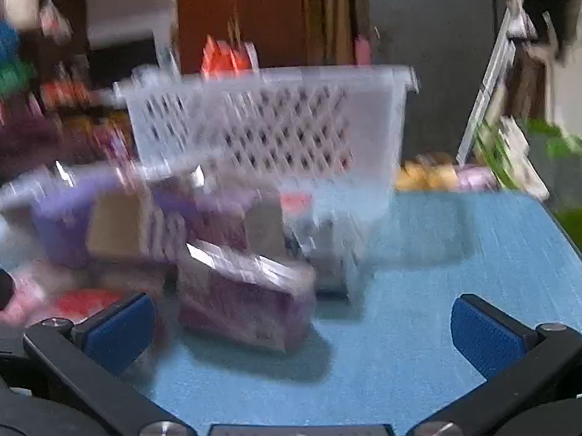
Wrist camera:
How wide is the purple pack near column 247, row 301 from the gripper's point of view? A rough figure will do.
46 mm
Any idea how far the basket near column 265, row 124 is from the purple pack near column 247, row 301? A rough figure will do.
211 mm
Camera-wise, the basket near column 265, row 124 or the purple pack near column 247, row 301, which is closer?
The purple pack
